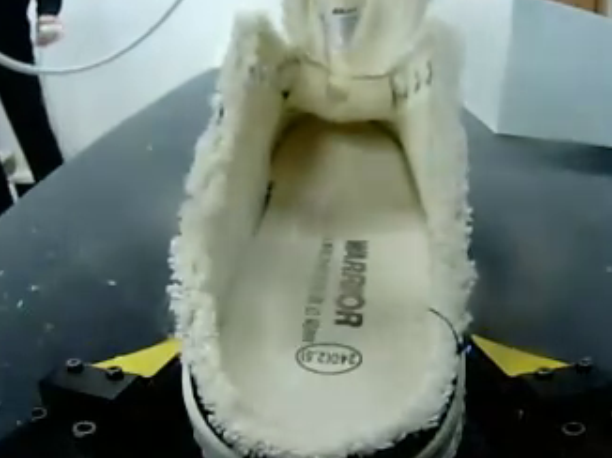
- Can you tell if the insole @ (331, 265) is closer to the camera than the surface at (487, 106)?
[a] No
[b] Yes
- b
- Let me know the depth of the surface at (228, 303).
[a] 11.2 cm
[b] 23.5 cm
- a
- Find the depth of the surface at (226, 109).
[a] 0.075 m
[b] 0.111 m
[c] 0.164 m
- b
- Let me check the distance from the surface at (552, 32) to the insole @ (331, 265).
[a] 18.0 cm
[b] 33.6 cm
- b
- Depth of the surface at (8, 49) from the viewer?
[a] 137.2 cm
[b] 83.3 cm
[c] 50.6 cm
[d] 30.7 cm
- b
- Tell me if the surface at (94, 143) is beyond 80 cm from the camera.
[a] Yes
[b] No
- b
